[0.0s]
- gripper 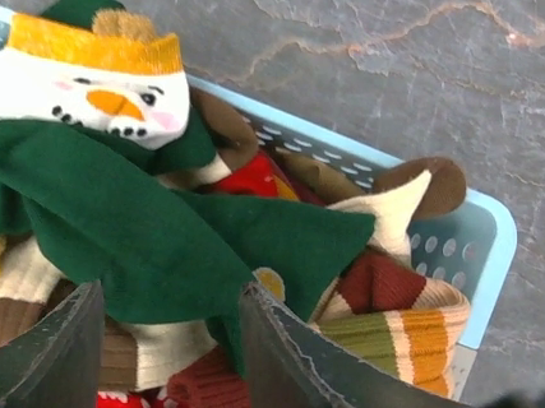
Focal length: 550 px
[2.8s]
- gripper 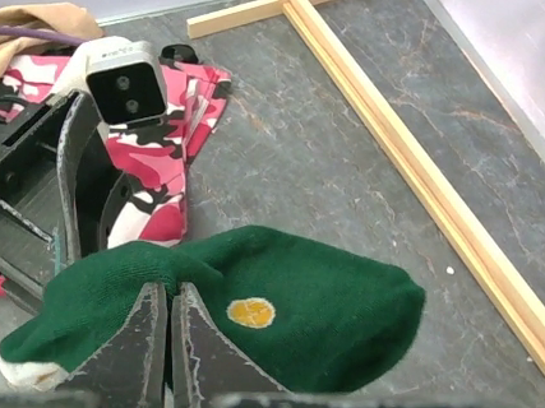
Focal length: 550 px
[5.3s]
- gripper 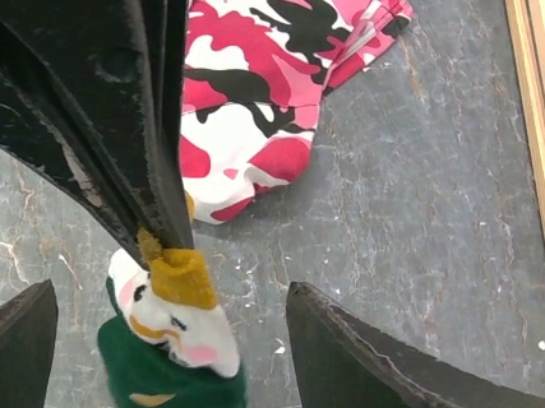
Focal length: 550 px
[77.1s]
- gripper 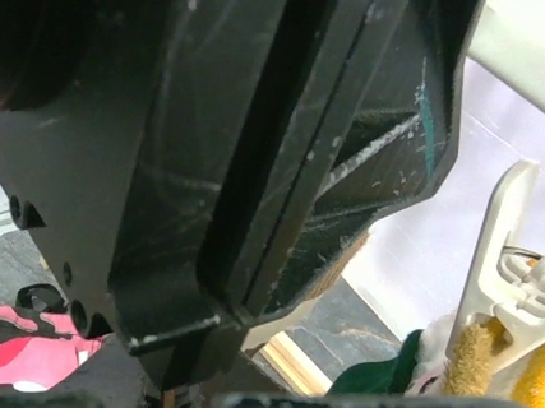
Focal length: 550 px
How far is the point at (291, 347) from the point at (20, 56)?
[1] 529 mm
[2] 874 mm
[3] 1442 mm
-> 1
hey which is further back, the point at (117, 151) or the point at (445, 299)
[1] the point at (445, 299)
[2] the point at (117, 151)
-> 1
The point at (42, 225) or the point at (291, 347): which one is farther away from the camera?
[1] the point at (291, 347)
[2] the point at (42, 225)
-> 1
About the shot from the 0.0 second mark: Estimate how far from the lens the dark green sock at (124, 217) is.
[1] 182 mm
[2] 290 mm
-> 1
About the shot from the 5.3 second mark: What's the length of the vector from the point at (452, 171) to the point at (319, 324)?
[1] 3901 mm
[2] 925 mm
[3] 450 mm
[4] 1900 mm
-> 3
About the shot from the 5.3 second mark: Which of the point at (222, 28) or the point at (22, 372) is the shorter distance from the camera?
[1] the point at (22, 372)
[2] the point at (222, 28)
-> 1
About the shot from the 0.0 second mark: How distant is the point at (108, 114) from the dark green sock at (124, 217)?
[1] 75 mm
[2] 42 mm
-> 2
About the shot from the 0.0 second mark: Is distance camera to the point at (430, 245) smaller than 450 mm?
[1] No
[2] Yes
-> 2
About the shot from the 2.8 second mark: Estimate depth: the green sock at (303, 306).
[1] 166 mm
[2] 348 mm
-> 1
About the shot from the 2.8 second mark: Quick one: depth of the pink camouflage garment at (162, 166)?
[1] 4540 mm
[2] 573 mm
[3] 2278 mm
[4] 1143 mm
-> 2
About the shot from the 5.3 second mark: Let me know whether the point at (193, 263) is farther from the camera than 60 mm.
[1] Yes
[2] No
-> 1
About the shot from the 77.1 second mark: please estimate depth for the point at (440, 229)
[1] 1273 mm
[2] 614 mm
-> 2
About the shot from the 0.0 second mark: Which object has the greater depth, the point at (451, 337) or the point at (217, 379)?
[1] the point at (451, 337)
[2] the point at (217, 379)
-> 1
